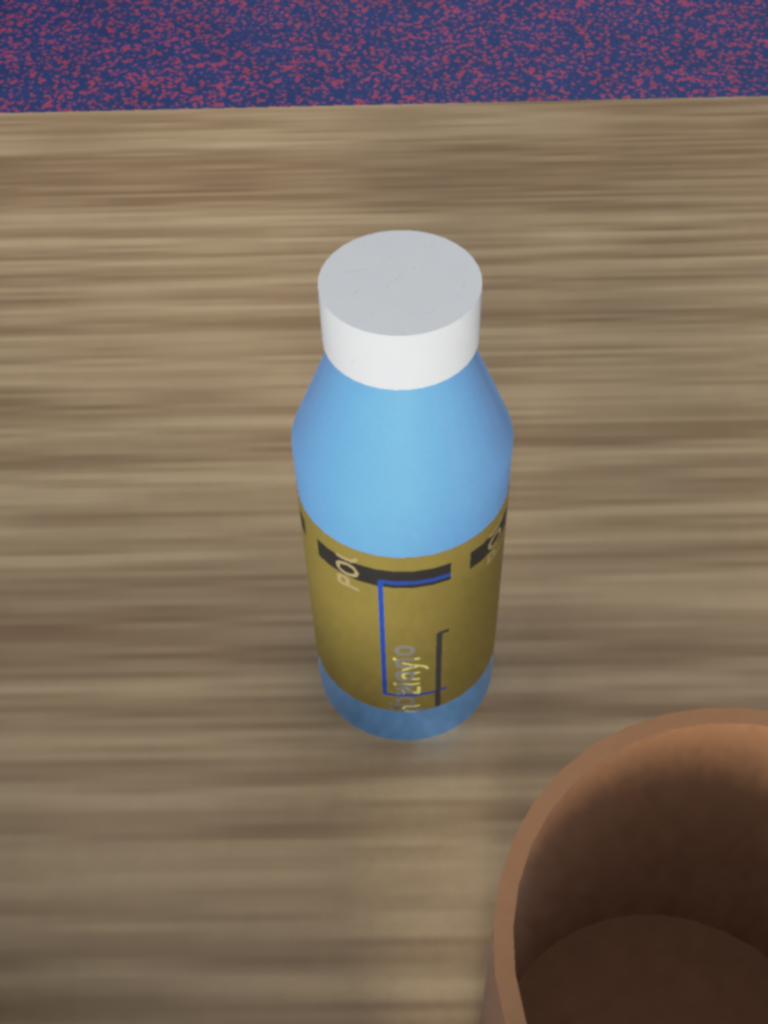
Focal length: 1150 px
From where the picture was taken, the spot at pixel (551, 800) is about 7.3 inches away.
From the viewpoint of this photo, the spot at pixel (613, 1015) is 9.8 inches away.
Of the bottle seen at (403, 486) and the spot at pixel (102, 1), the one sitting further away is the spot at pixel (102, 1).
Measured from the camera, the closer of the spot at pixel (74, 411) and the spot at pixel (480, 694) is the spot at pixel (480, 694).
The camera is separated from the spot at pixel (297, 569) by 13.1 inches.
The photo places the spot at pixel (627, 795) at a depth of 8.2 inches.
